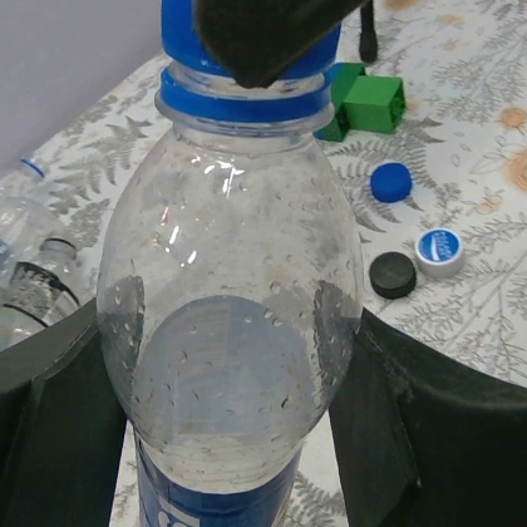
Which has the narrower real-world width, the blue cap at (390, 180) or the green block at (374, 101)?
blue cap
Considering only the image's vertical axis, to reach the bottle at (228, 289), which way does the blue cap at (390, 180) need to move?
down
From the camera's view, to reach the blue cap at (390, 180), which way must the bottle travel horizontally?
right
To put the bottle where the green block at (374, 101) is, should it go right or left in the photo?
right
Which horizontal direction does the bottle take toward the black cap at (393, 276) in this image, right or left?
right
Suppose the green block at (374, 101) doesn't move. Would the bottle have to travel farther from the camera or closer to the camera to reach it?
farther
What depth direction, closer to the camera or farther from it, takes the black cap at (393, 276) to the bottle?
closer
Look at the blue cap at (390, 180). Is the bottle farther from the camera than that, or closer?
closer
